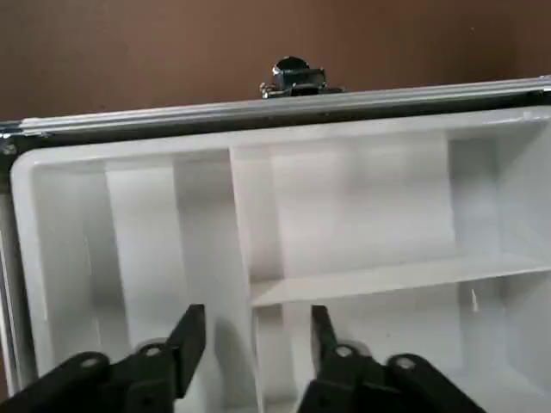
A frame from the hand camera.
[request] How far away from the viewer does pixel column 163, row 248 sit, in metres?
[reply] 0.169 metres.
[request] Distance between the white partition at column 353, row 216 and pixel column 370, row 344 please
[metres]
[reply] 0.069 metres.
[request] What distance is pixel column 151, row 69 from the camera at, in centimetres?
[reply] 24.0 centimetres.
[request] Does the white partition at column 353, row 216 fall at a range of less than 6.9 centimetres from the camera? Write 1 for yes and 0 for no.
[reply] 0
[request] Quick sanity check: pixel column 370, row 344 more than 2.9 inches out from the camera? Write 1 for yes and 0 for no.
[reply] 1
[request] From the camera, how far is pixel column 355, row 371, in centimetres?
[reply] 9.6 centimetres.
